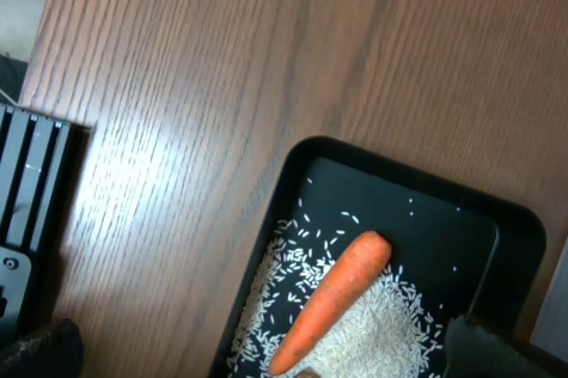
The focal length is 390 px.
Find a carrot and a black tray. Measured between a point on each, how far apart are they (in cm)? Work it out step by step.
Carrot: at (353, 273), depth: about 27.7 cm
Black tray: at (468, 239), depth: about 29.8 cm
Offset across the image: about 9.6 cm
Depth offset = 29.8 - 27.7 = 2.1 cm
Total distance = sqrt(offset across the image^2 + depth offset^2) = sqrt(9.6^2 + 2.1^2) = 9.8 cm
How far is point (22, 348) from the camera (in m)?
0.074
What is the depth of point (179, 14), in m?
0.300
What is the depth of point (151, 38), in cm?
30.1
